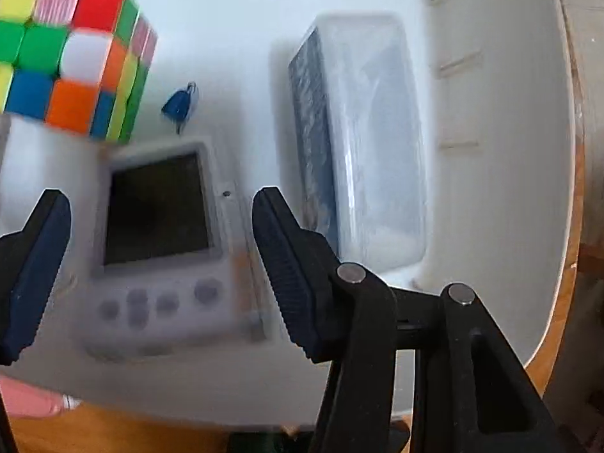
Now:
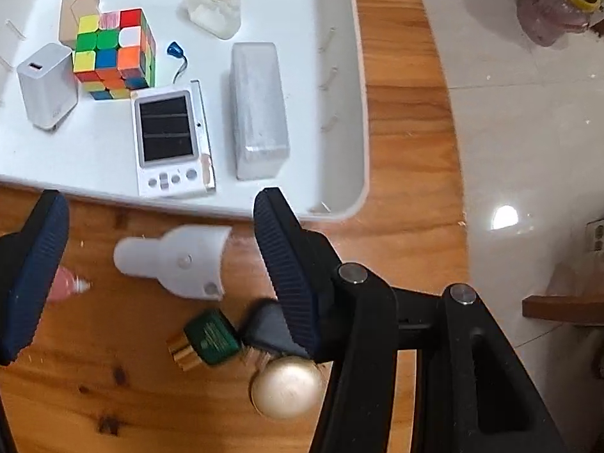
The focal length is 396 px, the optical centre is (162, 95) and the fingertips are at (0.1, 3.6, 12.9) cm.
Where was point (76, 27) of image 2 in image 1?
out of view
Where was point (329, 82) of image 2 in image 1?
[459, 68]
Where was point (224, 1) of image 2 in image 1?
out of view
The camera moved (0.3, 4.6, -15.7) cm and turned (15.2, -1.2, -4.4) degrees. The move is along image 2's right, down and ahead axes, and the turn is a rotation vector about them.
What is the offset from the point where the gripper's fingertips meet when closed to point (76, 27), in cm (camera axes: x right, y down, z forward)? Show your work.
Match in image 1: out of view, so can't triangulate
Depth by eye ~ 35.2 cm
Right of the camera ~ -7.9 cm
Down from the camera ~ -6.2 cm
Offset = (right, down, depth) - fingertips = (-7.9, -6.2, 35.2) - (0.1, 3.6, 12.9) = (-8.0, -9.8, 22.3) cm
Is that point where the fingertips would close? no
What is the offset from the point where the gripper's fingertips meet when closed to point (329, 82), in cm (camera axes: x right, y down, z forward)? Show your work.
Match in image 1: (459, 68)
Lens distortion: too large to triangulate
Depth by eye ~ 29.5 cm
Right of the camera ~ 13.3 cm
Down from the camera ~ -1.0 cm
Offset = (right, down, depth) - fingertips = (13.3, -1.0, 29.5) - (0.1, 3.6, 12.9) = (13.2, -4.6, 16.6) cm
Is that point where the fingertips would close? no
